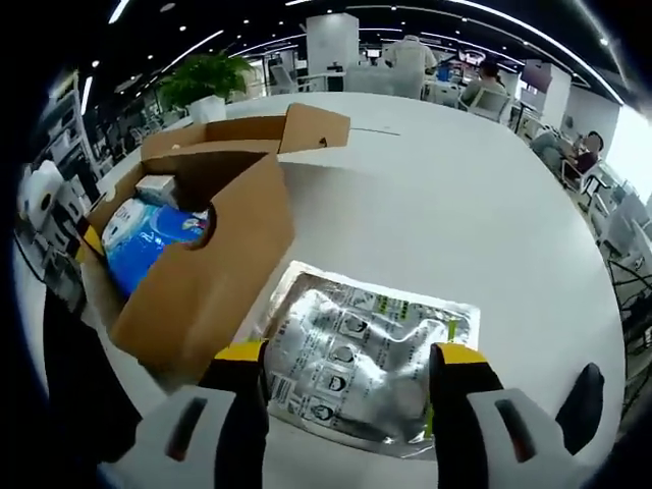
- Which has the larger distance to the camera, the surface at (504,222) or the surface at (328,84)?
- the surface at (328,84)
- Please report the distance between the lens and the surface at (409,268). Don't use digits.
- eighteen centimetres
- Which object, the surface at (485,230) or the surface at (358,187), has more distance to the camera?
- the surface at (358,187)
